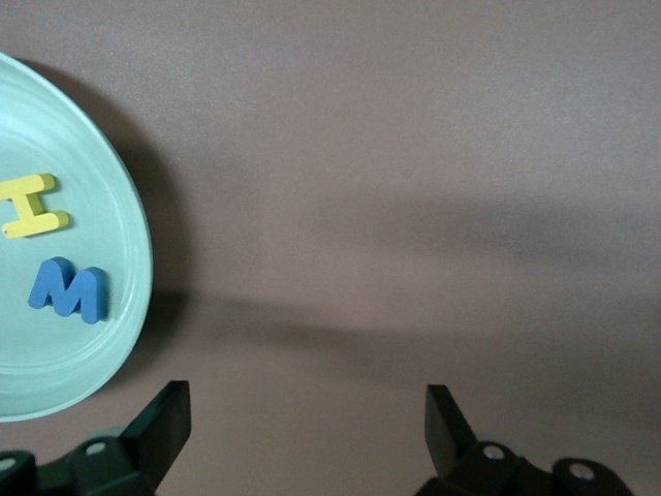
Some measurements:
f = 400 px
[INFO] the blue letter at (x=72, y=291) distance along gripper axis: 5.8 cm
[INFO] shift to point the gripper at the blue letter at (x=72, y=291): left by 13.4 cm, up by 3.6 cm
[INFO] the mint green plate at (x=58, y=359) ahead of fingertips along the gripper's axis: 6.9 cm
